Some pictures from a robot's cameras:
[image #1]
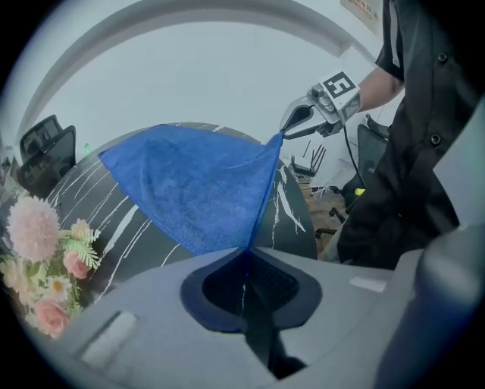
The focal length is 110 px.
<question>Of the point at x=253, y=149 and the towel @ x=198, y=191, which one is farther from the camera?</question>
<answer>the point at x=253, y=149</answer>
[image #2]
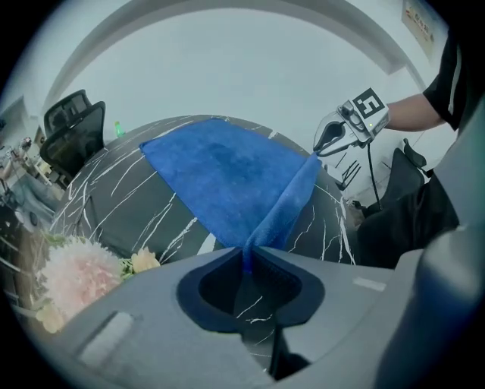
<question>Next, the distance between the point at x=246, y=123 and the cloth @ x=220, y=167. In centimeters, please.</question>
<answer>28.6 cm</answer>
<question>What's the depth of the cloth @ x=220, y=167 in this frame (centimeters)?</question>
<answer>22.7 cm</answer>
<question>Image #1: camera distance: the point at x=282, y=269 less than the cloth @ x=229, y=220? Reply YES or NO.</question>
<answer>YES</answer>
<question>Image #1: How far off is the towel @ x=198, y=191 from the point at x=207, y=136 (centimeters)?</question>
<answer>23.4 cm</answer>
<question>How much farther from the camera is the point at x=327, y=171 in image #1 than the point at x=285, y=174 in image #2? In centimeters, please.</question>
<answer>83.9 cm</answer>
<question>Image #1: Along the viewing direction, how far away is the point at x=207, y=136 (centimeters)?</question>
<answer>32.0 cm</answer>
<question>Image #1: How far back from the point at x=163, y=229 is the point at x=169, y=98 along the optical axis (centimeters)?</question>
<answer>42.6 cm</answer>
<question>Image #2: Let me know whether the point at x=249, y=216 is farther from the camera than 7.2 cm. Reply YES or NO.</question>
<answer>YES</answer>
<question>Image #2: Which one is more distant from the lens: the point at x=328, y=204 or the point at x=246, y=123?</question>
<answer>the point at x=246, y=123</answer>
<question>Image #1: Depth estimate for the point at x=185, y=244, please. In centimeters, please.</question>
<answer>11.0 cm</answer>
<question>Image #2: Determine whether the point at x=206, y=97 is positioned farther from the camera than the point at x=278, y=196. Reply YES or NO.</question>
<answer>YES</answer>
